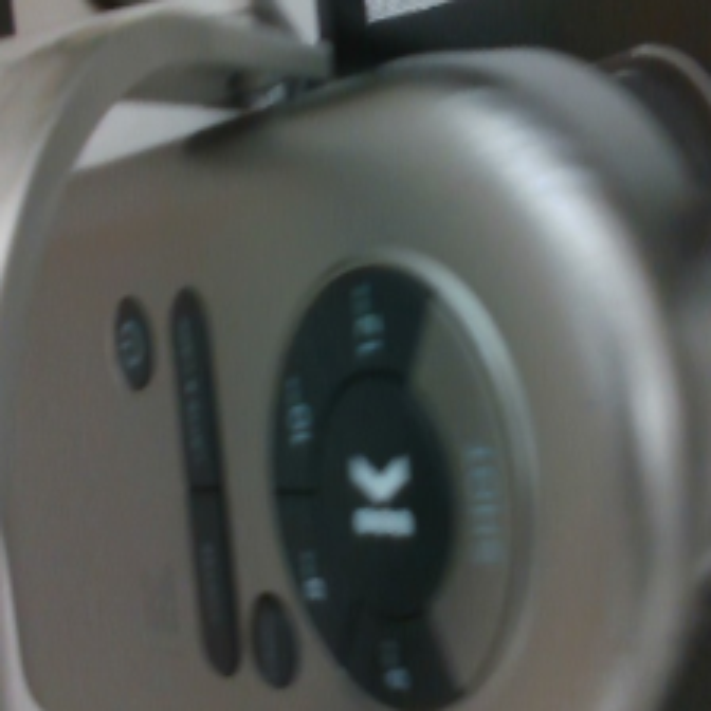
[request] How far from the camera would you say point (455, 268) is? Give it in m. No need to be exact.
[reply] Around 0.14 metres.
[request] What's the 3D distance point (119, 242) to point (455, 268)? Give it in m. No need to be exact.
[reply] Around 0.09 metres.
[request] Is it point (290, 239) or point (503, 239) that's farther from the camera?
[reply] Point (290, 239).
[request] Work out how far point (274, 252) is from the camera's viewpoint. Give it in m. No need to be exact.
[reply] Around 0.16 metres.
